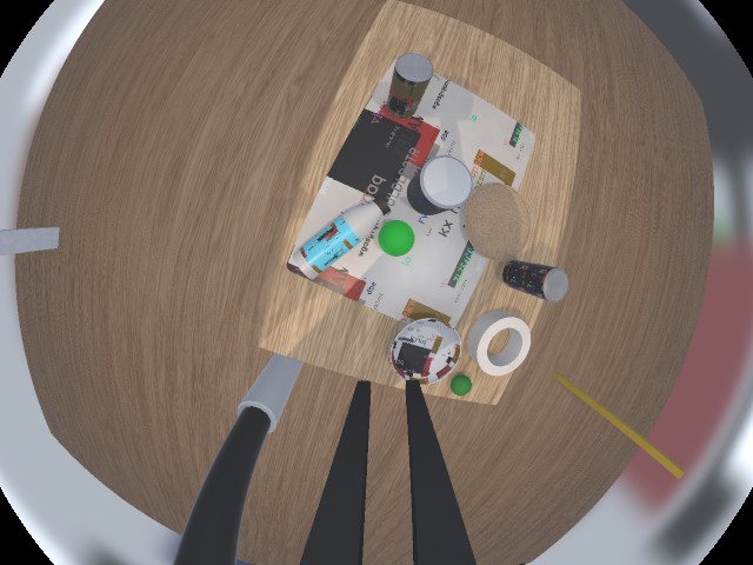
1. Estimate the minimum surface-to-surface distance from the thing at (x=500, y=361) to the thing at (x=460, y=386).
30 mm
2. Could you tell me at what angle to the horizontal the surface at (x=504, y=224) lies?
0°
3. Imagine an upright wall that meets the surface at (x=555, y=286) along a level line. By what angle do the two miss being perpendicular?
0°
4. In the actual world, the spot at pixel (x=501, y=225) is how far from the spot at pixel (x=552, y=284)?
157 mm
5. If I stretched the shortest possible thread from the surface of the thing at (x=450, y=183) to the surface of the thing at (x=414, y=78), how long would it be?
105 mm
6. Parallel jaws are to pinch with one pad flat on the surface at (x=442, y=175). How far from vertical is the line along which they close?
0°
